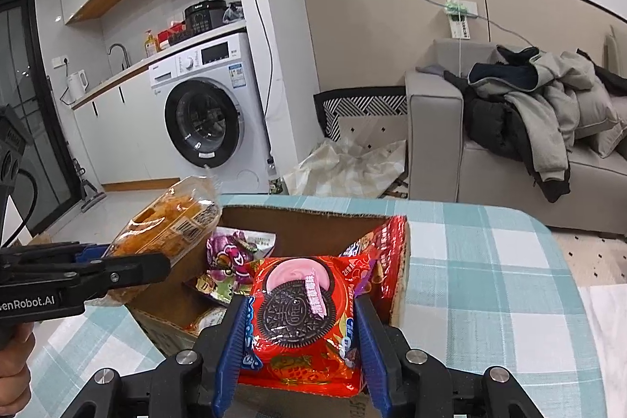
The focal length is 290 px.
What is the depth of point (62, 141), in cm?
172.4
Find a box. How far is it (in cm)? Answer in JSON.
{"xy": [168, 306], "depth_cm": 23.1}
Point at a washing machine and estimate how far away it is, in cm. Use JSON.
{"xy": [205, 89], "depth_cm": 117.7}
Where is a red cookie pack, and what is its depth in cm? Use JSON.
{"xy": [301, 334], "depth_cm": 9.5}
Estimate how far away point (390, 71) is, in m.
1.395
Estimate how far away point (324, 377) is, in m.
0.092
